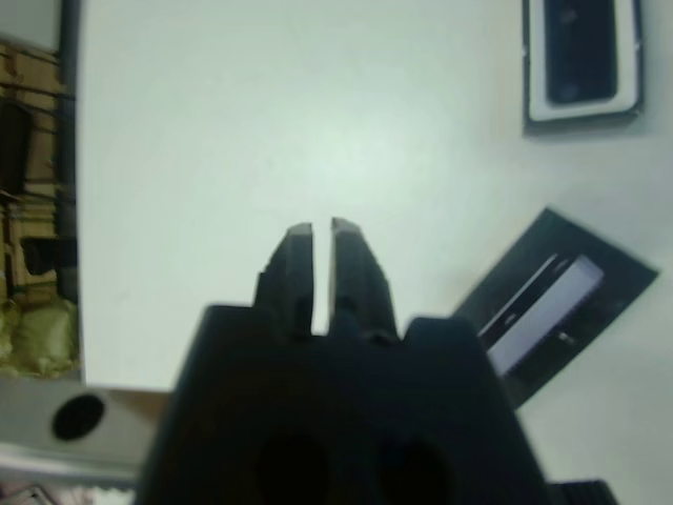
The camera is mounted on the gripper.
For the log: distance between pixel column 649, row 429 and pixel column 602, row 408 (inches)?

about 0.9 inches

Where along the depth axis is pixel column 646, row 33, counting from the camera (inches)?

about 5.6 inches

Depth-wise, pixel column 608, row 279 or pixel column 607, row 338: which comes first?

pixel column 608, row 279

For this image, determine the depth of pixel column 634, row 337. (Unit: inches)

about 6.0 inches

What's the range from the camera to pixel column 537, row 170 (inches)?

about 6.7 inches

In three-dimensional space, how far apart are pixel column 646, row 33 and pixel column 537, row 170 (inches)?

about 3.2 inches

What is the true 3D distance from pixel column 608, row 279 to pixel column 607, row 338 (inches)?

about 1.8 inches

